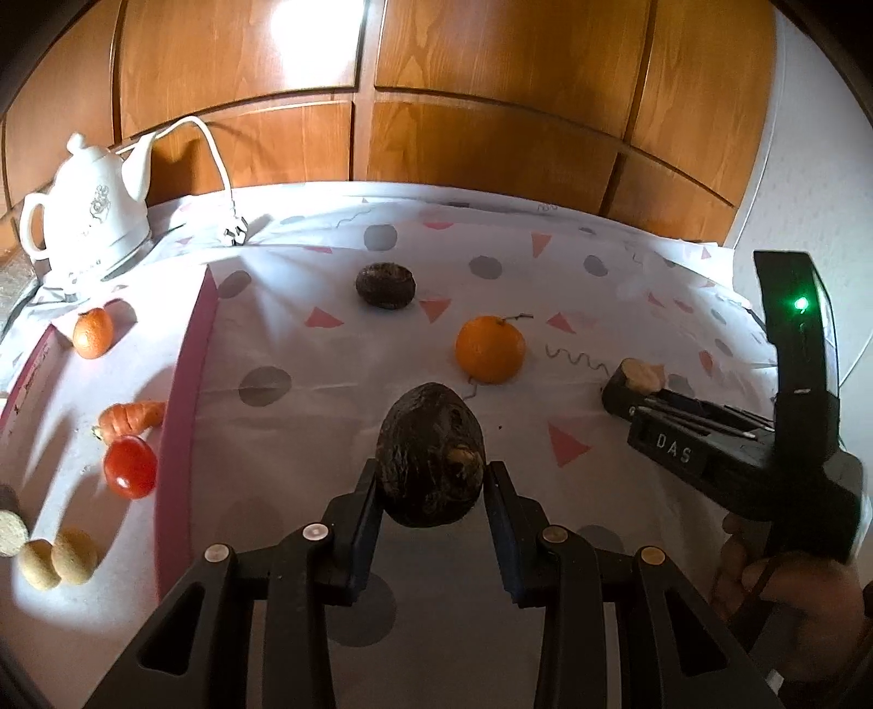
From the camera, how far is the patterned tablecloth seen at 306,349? Roughly 18.8 cm from the viewpoint.
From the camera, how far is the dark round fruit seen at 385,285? Roughly 21.7 cm from the viewpoint.
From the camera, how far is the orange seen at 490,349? Roughly 17.9 cm from the viewpoint.
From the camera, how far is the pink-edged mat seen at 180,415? Roughly 12.1 cm from the viewpoint.
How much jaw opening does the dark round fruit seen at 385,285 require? Maybe 4.3 cm.
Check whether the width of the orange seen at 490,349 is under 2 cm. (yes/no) No
